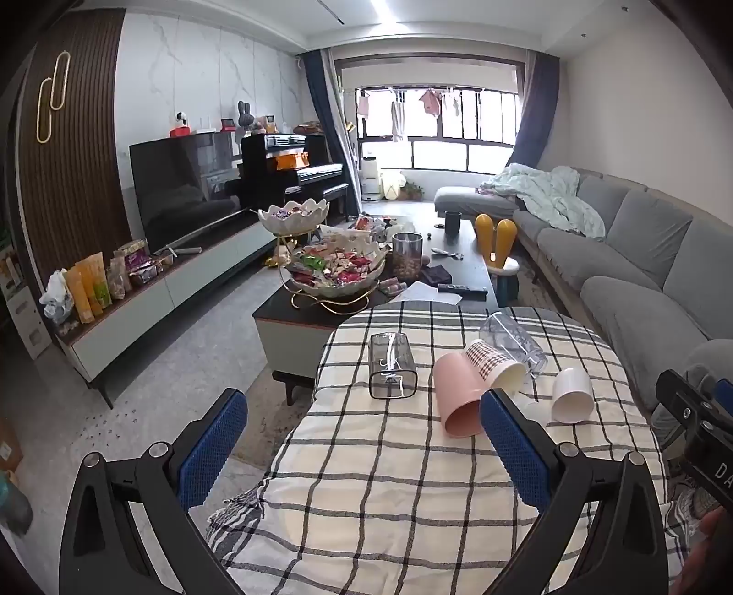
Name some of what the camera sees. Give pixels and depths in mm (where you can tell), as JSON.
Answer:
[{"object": "clear square glass", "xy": [392, 366]}, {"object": "dark coffee table", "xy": [467, 261], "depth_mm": 1049}, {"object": "pink cup", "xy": [458, 398], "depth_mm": 308}, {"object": "checked band", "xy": [497, 366]}, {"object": "white cup", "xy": [571, 395], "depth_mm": 291}, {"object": "clear ribbed cup", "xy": [513, 341]}]

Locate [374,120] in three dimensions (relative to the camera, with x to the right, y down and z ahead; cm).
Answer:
(17.4, -301.9, 372.9)

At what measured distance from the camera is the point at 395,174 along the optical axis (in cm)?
433.1

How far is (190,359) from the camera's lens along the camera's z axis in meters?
1.230

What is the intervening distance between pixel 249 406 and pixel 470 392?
92.1cm

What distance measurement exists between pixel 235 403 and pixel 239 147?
8.499 feet

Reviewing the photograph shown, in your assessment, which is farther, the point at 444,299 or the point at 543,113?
the point at 543,113

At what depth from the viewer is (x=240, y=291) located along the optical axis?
1.833 meters

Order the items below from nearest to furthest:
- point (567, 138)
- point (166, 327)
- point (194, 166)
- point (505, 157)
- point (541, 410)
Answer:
point (541, 410) < point (166, 327) < point (194, 166) < point (567, 138) < point (505, 157)

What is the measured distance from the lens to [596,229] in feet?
4.658

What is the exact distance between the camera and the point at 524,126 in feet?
7.558

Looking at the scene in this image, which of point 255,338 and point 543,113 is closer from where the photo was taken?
point 255,338

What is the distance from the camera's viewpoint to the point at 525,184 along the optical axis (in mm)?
2062

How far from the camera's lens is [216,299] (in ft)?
5.716

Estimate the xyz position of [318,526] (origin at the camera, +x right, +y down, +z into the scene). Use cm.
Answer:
(-4.9, 23.1, 23.5)

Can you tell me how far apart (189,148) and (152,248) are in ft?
2.443

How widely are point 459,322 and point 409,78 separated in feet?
13.477

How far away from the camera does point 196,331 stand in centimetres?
143.4
